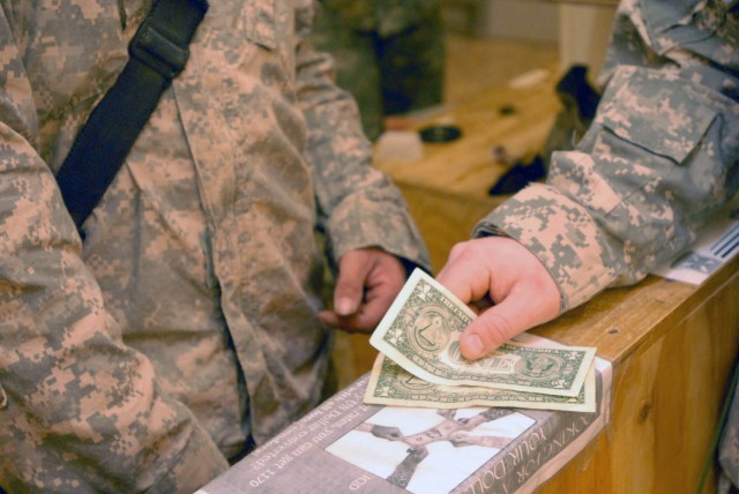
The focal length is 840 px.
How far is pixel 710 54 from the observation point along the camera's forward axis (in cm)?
108

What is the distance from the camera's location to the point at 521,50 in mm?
5000

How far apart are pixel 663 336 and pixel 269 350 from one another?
20.6 inches

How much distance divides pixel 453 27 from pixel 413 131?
11.0 feet

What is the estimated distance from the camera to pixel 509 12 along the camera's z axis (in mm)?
5191

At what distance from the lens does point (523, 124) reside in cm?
228

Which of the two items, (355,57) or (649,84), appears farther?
(355,57)

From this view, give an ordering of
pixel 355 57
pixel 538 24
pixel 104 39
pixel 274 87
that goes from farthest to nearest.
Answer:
pixel 538 24 > pixel 355 57 > pixel 274 87 > pixel 104 39

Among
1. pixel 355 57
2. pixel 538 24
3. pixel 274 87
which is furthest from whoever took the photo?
pixel 538 24

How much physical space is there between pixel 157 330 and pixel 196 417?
0.13 metres

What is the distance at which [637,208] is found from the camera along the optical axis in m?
1.01

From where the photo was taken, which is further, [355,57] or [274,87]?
[355,57]

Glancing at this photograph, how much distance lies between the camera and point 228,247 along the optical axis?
108 centimetres

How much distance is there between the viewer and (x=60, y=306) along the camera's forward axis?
0.82 meters

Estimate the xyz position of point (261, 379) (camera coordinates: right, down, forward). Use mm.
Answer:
(-146, 179, 1133)

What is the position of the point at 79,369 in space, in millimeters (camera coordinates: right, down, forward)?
(-287, 121, 828)

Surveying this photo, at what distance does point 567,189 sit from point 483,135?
1.21 metres

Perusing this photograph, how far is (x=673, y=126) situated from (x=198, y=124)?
59cm

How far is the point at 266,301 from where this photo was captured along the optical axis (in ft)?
3.79

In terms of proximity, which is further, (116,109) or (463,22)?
(463,22)

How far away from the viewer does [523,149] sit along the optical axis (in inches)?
81.6

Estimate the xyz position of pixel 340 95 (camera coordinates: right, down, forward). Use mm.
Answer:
(-48, -245, 1353)

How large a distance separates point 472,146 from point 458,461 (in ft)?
4.93
